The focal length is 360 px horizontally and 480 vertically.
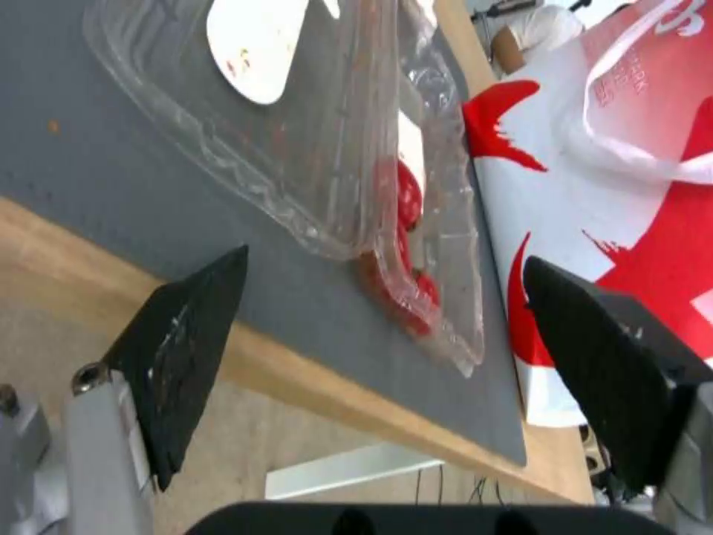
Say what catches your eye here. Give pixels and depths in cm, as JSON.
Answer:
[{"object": "clamshell", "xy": [327, 148], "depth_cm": 18.1}]

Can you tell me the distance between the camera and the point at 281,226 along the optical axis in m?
0.14

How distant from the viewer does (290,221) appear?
0.485 ft

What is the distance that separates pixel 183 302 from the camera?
88 mm

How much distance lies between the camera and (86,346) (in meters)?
0.68

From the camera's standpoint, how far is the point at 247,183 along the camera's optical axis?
135 millimetres

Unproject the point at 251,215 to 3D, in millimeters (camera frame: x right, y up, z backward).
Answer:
(-39, 15, -134)

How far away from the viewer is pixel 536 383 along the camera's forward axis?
33.2 cm

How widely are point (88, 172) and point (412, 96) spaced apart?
0.815ft

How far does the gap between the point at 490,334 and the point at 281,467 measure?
0.80 metres

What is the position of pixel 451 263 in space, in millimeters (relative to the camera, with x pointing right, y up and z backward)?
(59, 3, -227)

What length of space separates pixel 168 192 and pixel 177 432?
0.06m

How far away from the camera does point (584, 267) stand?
30.1 cm

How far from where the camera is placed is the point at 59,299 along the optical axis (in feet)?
0.30

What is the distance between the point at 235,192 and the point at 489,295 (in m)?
0.28

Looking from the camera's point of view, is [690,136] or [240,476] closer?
[690,136]

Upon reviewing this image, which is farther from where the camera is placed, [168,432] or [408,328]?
[408,328]

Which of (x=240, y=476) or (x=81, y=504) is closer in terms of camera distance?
(x=81, y=504)
